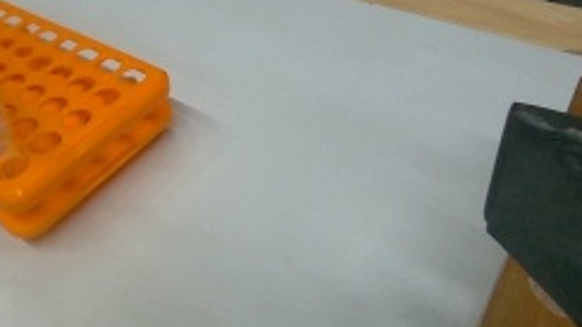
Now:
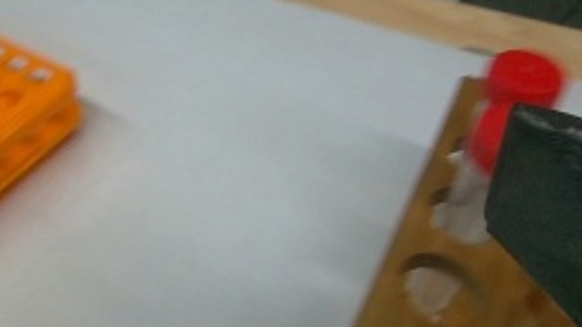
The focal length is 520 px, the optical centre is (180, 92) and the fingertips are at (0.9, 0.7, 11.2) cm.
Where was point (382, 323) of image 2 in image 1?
[510, 321]
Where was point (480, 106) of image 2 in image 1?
out of view
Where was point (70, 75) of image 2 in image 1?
[161, 76]
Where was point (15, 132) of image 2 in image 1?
[113, 129]
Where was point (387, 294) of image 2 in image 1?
[513, 292]
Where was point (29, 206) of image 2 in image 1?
[124, 201]
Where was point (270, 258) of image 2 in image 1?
[365, 260]
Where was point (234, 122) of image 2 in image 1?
[324, 124]
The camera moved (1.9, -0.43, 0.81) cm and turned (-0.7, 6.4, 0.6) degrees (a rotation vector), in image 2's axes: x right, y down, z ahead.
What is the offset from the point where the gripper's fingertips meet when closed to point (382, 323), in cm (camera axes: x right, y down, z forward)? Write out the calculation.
In image 1: (510, 321)
Lens distortion: small
Without the rotation = (510, 321) rotated by (0.7, -6.4, -0.6) degrees = (434, 297)
Shift in x = 434 - 382 = 52 px
Pixels from centre = 434 - 180 = 254 px
Depth = (focal length * move right - pixels from centre * move ahead) / shift = (520 * 1.9 - 254 * 0.81) / 52 = (988 - 205.74) / 52 = 782.26 / 52 = 15.0 cm
Right of the camera = (x - centre x) * depth / focal length = (382 - 180) * 15.0 / 520 = 5.8 cm
Down from the camera = (y - centre y) * depth / focal length = (323 - 92) * 15.0 / 520 = 6.7 cm
Offset = (right, down, depth) - fingertips = (5.8, 6.7, 15.0) - (0.9, 0.7, 11.2) = (4.9, 6.0, 3.8) cm
Between the fingers? no
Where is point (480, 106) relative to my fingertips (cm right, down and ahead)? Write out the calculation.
In image 1: out of view, so can't triangulate
Depth by eye ~ 16.7 cm
Right of the camera = (x - centre x) * depth / focal length = (480 - 180) * 16.7 / 520 = 9.6 cm
Down from the camera = (y - centre y) * depth / focal length = (106 - 92) * 16.7 / 520 = 0.4 cm
Offset = (right, down, depth) - fingertips = (9.6, 0.4, 16.7) - (0.9, 0.7, 11.2) = (8.7, -0.3, 5.5) cm
Between the fingers? no
